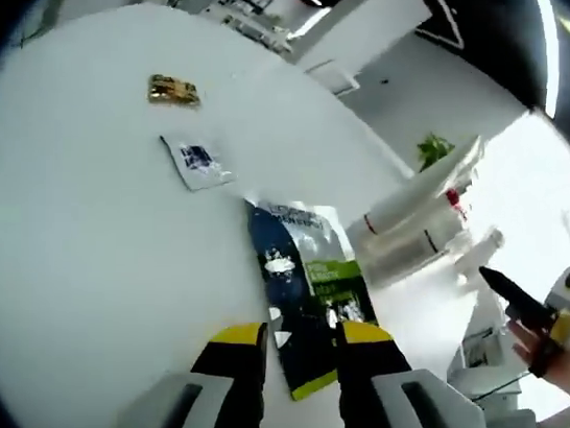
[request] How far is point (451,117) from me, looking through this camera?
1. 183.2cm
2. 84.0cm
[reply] 1
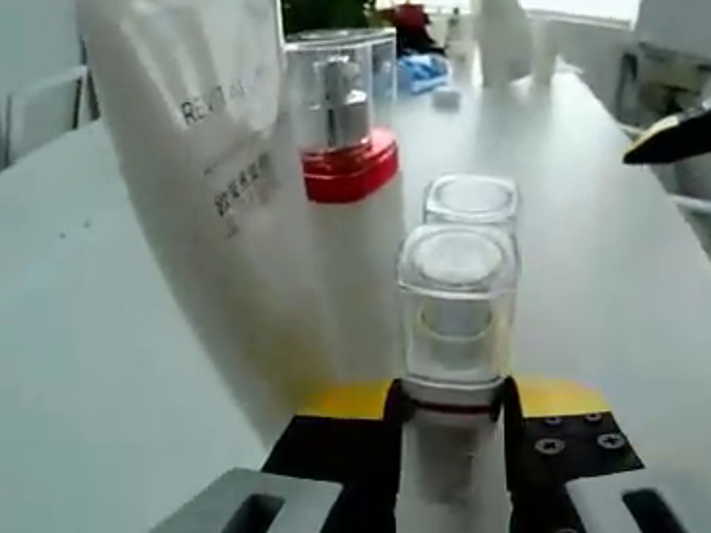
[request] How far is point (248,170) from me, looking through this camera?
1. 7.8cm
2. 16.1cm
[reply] 1
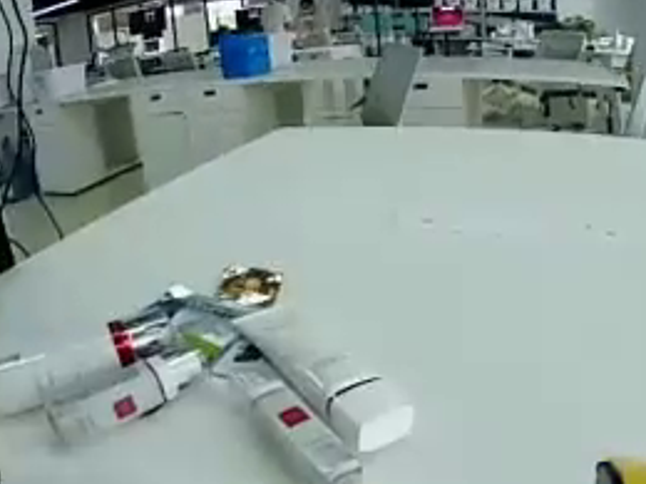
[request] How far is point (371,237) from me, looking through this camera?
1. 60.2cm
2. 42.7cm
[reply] 1
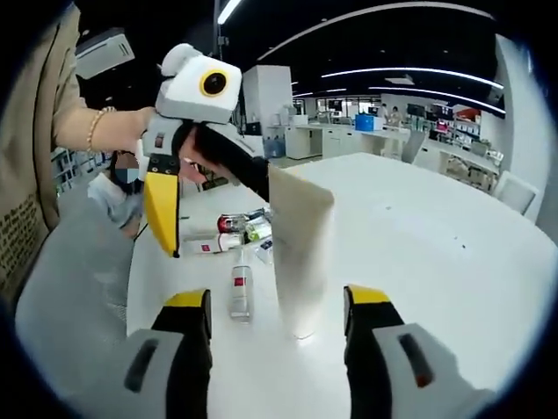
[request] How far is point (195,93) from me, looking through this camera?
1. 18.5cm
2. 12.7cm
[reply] 2
